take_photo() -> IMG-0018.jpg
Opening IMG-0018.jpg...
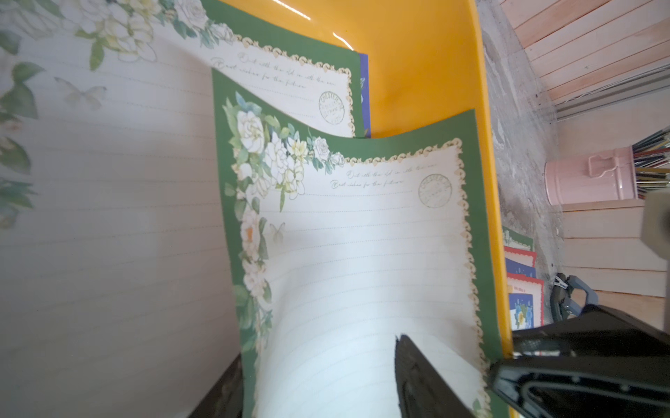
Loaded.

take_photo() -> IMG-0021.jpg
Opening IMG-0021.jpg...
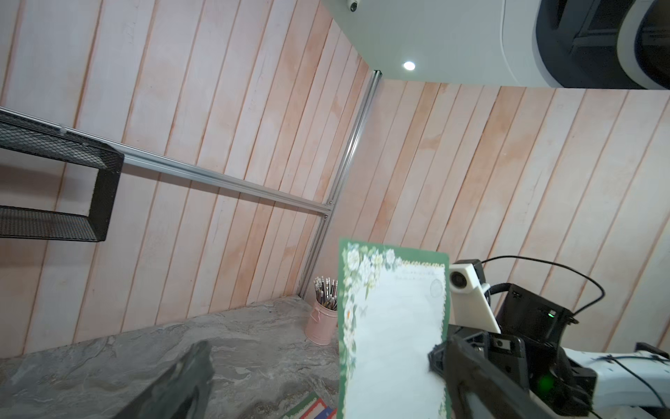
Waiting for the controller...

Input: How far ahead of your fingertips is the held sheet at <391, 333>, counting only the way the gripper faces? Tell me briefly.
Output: The held sheet at <391, 333> is 7.5 cm ahead.
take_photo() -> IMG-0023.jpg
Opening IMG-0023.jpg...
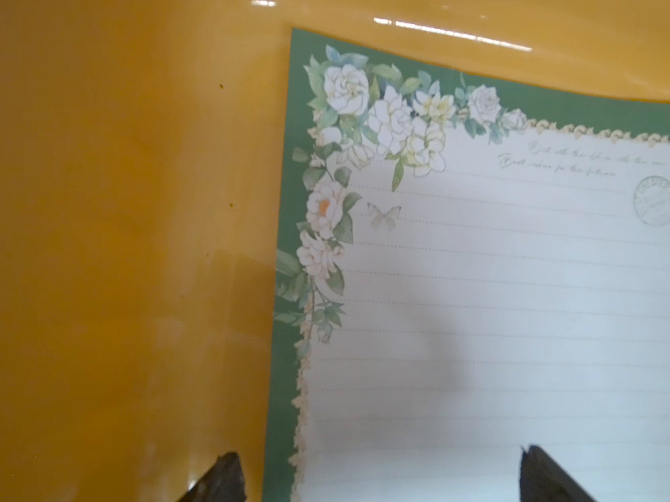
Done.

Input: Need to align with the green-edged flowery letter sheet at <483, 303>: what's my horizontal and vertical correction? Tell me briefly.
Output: Shift 3.5 cm right and 2.6 cm up.
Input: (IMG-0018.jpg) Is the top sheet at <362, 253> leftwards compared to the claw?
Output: No.
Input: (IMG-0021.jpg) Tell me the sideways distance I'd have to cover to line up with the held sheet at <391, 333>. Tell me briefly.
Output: 5.5 cm right, approximately.
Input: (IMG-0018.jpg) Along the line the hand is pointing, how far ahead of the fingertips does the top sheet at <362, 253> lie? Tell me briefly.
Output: 5.4 cm forward.
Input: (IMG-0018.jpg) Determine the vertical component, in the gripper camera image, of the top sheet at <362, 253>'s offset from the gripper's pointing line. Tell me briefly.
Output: It's 0.4 cm up.
